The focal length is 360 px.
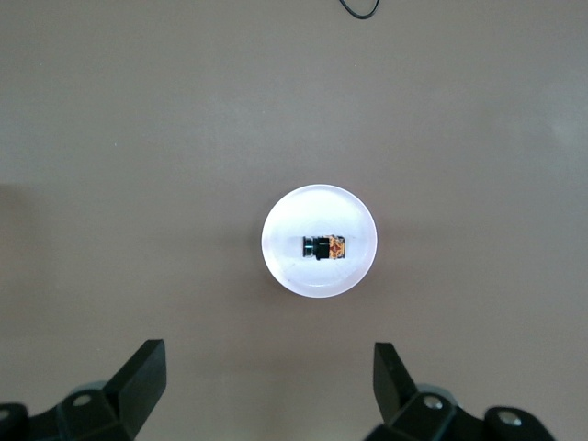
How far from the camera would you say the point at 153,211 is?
58.0 cm

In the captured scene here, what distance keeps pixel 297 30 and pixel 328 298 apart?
433 mm

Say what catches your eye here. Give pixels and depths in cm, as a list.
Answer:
- white round plate (286, 266): 59.1 cm

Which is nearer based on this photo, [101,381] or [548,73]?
[548,73]

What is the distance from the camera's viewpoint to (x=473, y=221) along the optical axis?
58.9 cm

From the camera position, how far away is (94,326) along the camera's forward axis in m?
0.603

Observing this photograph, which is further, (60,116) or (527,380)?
(527,380)

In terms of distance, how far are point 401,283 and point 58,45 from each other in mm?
666

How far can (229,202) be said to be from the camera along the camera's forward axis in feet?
1.903

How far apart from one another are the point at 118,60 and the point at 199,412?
0.604 metres

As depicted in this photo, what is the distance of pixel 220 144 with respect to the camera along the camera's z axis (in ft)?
1.864

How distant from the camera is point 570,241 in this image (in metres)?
0.596

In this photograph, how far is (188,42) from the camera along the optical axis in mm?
548

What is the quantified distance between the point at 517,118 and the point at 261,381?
0.614m

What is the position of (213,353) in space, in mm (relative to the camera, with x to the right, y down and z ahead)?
(-143, 227, 612)

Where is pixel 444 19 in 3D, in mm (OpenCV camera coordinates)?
(231, -315, 549)

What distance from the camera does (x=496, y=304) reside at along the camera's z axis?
23.94 inches
